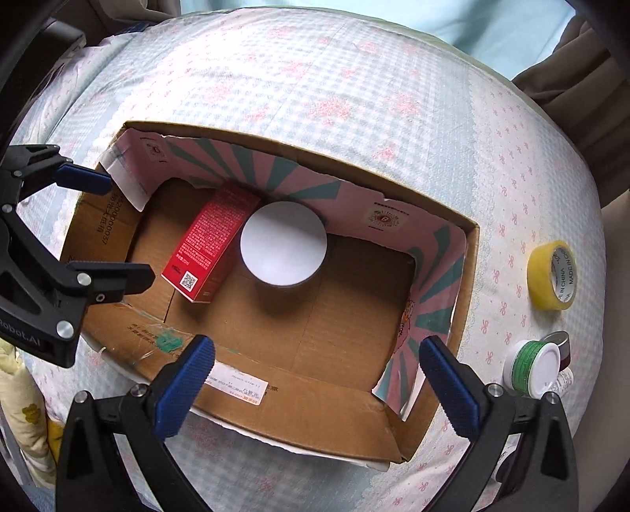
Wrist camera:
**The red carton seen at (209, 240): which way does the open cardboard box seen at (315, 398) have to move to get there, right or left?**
Left.

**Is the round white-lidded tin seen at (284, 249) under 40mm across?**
No.

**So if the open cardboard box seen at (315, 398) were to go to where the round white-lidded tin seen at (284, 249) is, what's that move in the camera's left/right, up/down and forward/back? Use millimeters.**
Left 24mm / up 112mm / forward 21mm.

